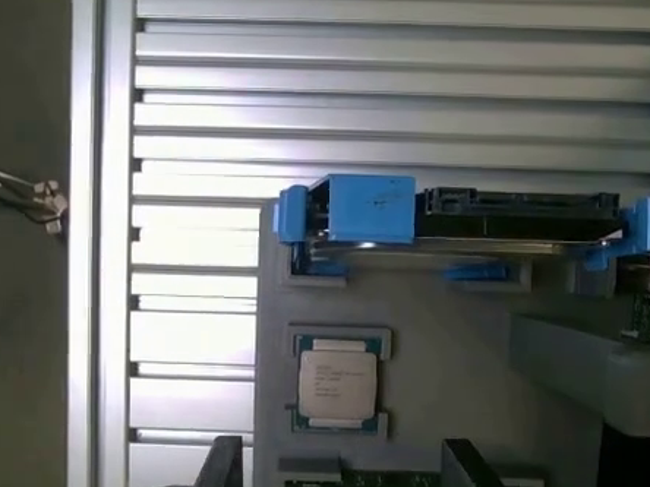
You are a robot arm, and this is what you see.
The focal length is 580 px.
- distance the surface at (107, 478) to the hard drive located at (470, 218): 271 millimetres
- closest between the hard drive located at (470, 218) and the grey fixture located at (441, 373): the hard drive
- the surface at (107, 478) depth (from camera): 327 millimetres
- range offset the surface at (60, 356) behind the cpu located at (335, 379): 818 millimetres
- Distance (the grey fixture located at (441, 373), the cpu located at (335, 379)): 62 millimetres
